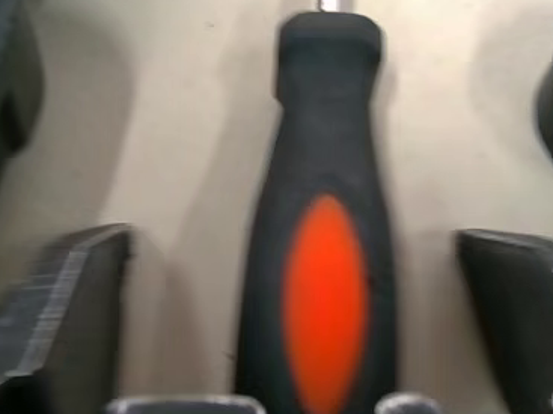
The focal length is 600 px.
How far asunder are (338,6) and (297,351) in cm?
8.1

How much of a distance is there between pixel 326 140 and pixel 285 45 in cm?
2.3

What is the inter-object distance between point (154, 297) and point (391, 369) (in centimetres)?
4.1

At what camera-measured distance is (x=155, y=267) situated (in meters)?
0.10

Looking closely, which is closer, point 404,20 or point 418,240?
point 418,240

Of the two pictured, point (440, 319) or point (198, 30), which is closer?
point (440, 319)

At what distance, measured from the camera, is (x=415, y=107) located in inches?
4.91

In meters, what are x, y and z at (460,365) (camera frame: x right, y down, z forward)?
(0.030, 0.026, 0.098)

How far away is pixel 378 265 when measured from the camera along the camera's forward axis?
91mm

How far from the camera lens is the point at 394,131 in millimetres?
122

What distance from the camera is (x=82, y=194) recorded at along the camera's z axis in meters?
0.11

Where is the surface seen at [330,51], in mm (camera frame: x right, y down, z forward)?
(10, -28, 110)

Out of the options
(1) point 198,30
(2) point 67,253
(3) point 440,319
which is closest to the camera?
(2) point 67,253

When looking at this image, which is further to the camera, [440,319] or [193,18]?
[193,18]

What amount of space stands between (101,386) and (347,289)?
0.121 feet

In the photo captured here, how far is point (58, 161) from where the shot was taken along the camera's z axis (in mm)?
115

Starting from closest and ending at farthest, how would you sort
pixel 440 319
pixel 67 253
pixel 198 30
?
pixel 67 253
pixel 440 319
pixel 198 30

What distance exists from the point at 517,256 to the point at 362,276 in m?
0.02

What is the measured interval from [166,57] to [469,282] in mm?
77

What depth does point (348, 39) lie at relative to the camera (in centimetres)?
11.1

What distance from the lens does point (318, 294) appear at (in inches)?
3.43

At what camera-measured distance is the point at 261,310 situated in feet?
0.29

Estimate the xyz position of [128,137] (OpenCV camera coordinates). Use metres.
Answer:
(-0.029, -0.014, 0.119)
